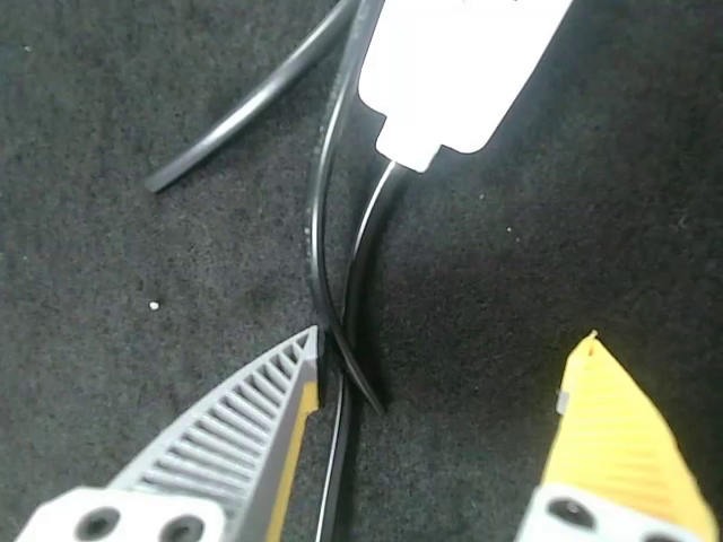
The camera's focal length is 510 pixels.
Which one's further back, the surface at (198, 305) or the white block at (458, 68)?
surface at (198, 305)
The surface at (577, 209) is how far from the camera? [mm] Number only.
113
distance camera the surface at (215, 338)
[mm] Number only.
133
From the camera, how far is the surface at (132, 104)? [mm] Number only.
128
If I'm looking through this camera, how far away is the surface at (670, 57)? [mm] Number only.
106
